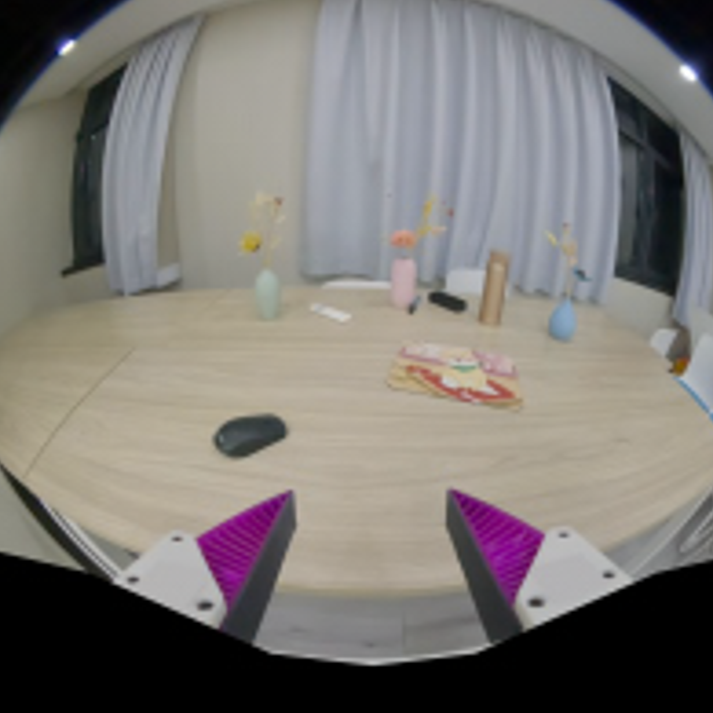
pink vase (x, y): column 407, row 283
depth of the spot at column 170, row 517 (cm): 30.3
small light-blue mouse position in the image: Not in frame
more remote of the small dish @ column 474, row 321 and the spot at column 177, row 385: No small dish in this image
